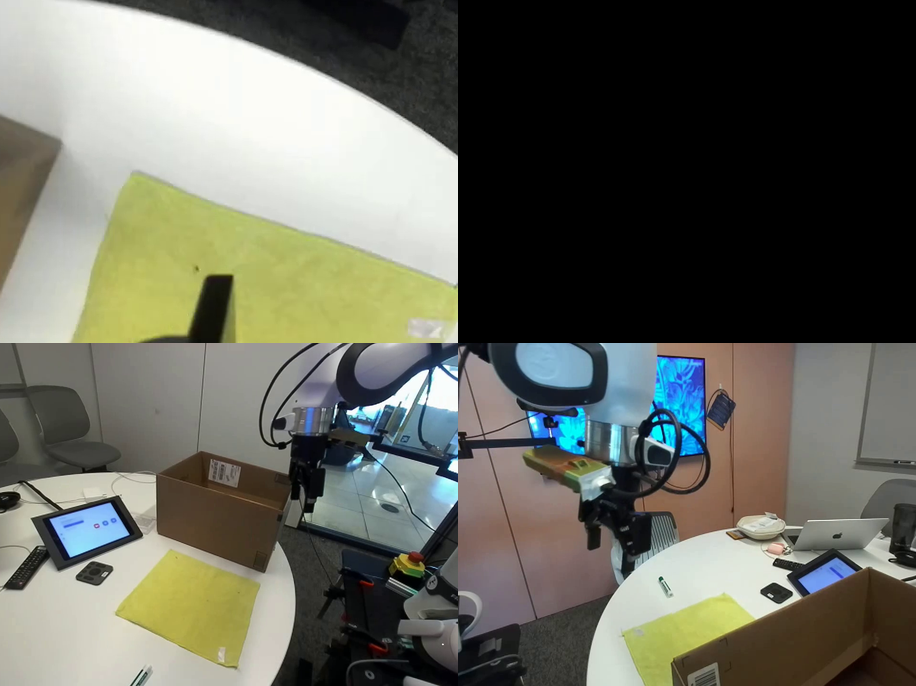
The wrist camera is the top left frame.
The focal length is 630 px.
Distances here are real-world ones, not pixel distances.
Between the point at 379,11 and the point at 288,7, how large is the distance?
181 millimetres

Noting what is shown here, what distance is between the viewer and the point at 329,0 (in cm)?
124.4

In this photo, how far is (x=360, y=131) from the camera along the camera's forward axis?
51.6cm

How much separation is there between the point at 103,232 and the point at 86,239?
14 millimetres

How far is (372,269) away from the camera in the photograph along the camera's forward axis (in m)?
0.54

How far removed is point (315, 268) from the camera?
53.1 centimetres

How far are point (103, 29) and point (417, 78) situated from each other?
0.96 meters

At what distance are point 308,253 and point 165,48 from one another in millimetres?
202

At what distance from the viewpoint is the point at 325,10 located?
1.25m

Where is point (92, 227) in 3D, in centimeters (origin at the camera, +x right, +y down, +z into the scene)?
(-10.8, 4.5, 51.4)

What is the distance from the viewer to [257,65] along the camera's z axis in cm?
50.2

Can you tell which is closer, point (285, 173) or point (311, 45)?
point (285, 173)

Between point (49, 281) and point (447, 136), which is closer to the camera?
point (49, 281)

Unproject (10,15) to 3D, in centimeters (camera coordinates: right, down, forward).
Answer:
(-15.8, -11.3, 48.6)

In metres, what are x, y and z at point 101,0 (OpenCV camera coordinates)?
(-0.237, -0.321, 1.244)

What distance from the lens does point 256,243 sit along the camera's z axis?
0.52 metres

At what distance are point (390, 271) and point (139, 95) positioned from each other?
257 mm

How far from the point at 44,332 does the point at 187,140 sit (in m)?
0.20

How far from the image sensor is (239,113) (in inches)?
19.98

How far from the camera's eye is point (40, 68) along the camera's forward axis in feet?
1.62

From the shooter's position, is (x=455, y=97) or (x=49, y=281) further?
(x=455, y=97)
